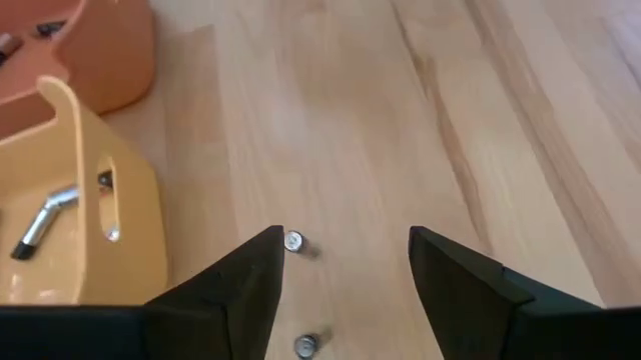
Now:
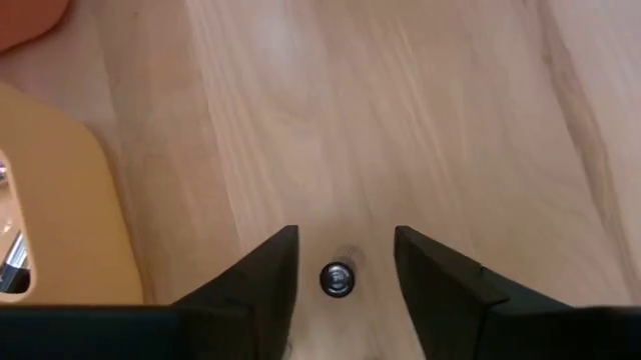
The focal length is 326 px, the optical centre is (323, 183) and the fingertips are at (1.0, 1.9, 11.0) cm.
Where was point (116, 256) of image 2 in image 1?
[155, 247]
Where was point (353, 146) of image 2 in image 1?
[319, 179]
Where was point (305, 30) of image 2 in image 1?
[296, 112]
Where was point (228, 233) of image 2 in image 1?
[231, 235]
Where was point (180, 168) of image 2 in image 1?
[204, 191]
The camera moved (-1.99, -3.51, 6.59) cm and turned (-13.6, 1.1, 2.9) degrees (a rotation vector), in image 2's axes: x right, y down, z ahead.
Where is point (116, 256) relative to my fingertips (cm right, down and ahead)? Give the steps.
Same point in image 1: (155, 247)
Lens distortion: small
Corrected for the turn = (155, 247) rotated by (13.6, -1.1, -2.9) degrees = (152, 178)
Shift in y = 178 − 256 = -78 px
Pixels from centre = 178 − 183 = -5 px
Depth = (focal length × move down − pixels from centre × move ahead) ÷ shift = (326 × (-3.51) − (-5) × 6.59) ÷ (-78) = (-1144.26 − (-32.95)) ÷ (-78) = -1111.31 ÷ (-78) = 14.2 cm
Right of the camera = (x − centre x) × depth ÷ focal length = (116 − 323) × 14.2 ÷ 326 = -9.0 cm
Down from the camera = (y − centre y) × depth ÷ focal length = (256 − 183) × 14.2 ÷ 326 = 3.2 cm
From the fingertips = (right, down, depth) − fingertips = (-9.0, 3.2, 14.2) − (1.0, 1.9, 11.0) = (-10.0, 1.3, 3.2) cm
Between the fingers? no
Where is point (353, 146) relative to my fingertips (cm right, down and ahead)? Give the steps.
Same point in image 1: (319, 179)
Lens distortion: small
Corrected for the turn = (319, 179) rotated by (13.6, -1.1, -2.9) degrees = (310, 100)
Shift in y = 100 − 146 = -46 px
Pixels from centre = 100 − 183 = -83 px
Depth = (focal length × move down − pixels from centre × move ahead) ÷ shift = (326 × (-3.51) − (-83) × 6.59) ÷ (-46) = (-1144.26 − (-546.97)) ÷ (-46) = -597.29 ÷ (-46) = 13.0 cm
Right of the camera = (x − centre x) × depth ÷ focal length = (353 − 323) × 13.0 ÷ 326 = 1.2 cm
Down from the camera = (y − centre y) × depth ÷ focal length = (146 − 183) × 13.0 ÷ 326 = -1.5 cm
From the fingertips = (right, down, depth) − fingertips = (1.2, -1.5, 13.0) − (1.0, 1.9, 11.0) = (0.2, -3.4, 2.0) cm
Between the fingers? no
